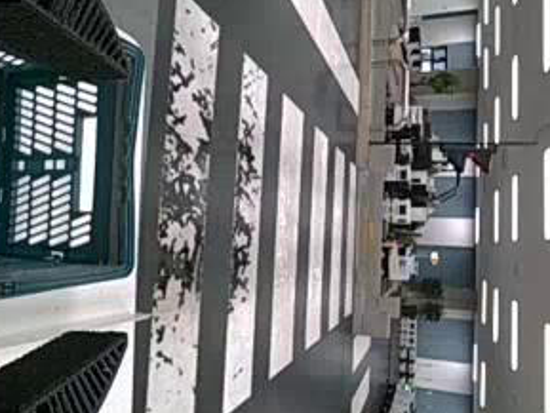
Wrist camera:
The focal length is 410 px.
please estimate depth for the point at (259,71)
Answer in m. Answer in a sentence.
The point at (259,71) sits about 2.92 m away.
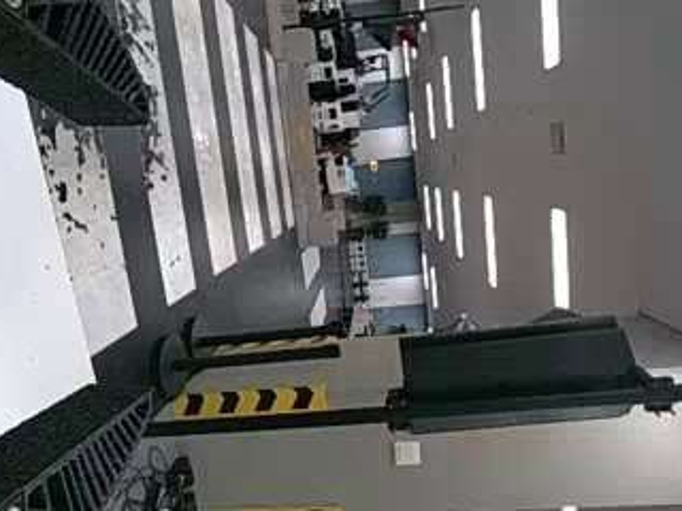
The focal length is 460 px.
please estimate depth for the point at (644,30)
Answer in m. Answer in a sentence.
The point at (644,30) sits about 2.59 m away.
